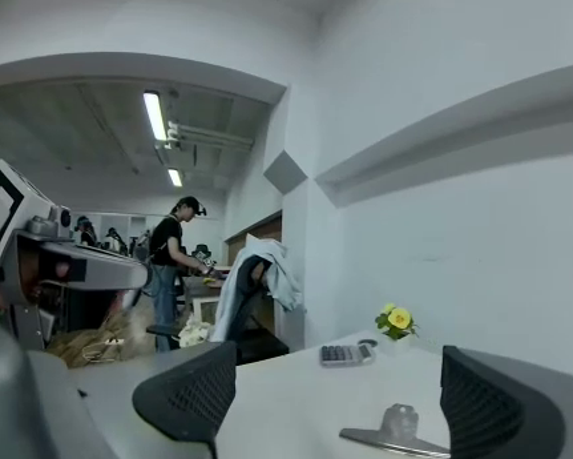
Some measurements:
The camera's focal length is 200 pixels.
Question: Which has the larger depth value, pixel (201,237) or pixel (270,309)?
Answer: Pixel (201,237)

Question: From where the camera stands, is pixel (273,73) or pixel (208,172) closer?
Answer: Pixel (273,73)

Question: From the camera, how far is pixel (287,169)? No need to be exact.
Answer: 119 centimeters

Question: how far away is pixel (273,73) from pixel (270,309)
No need to be exact.
Answer: 216 centimeters

